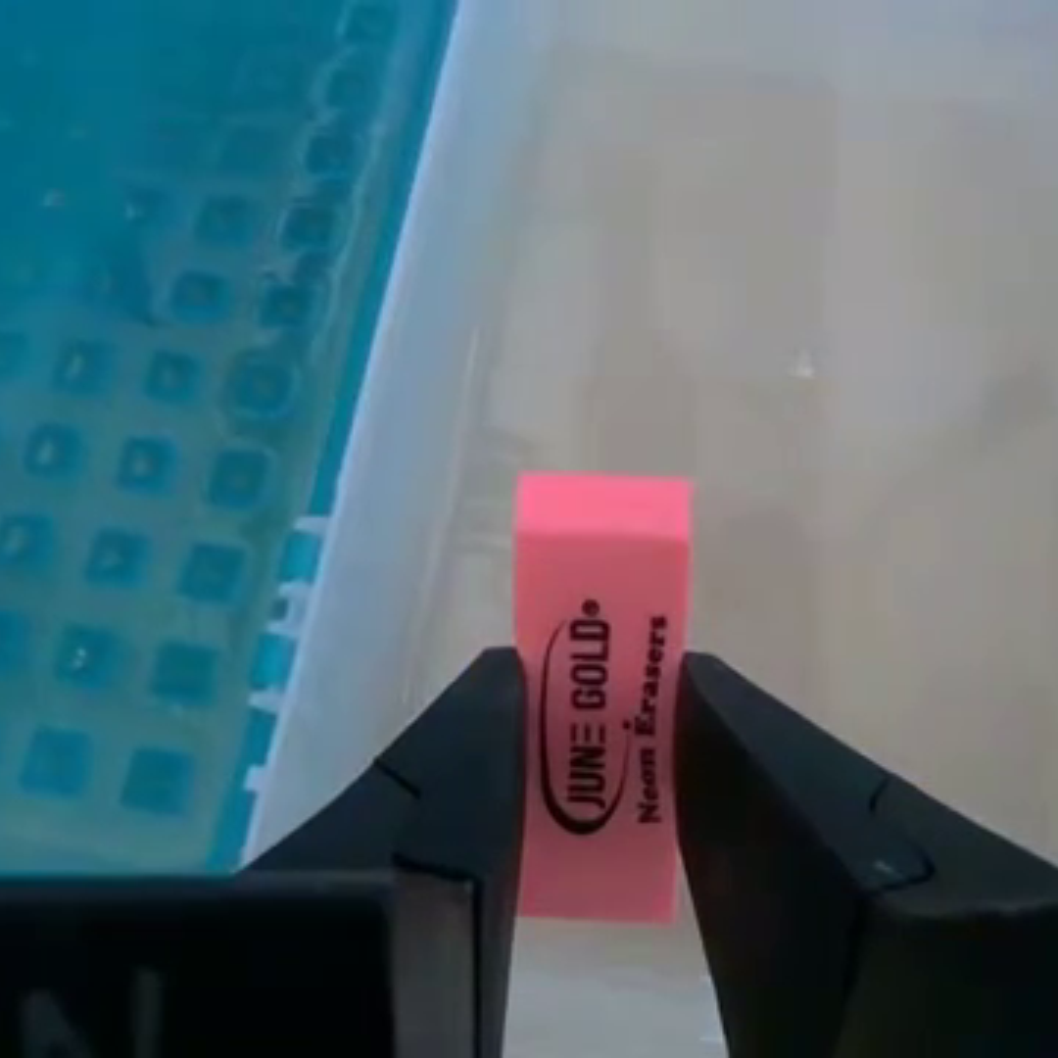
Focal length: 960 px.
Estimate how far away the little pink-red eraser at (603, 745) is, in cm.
10.4
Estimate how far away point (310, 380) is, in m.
0.168
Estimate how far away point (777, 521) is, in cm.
15.7
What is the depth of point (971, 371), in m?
0.165
